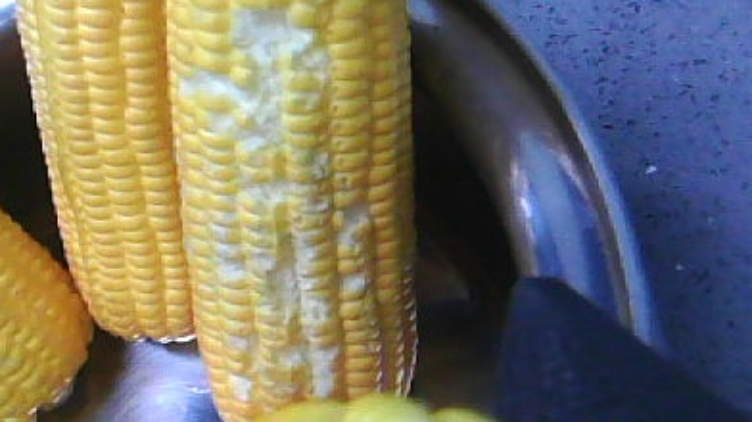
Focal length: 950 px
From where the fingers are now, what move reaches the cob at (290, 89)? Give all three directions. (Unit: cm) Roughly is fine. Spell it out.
one centimetre to the right, one centimetre up and six centimetres forward
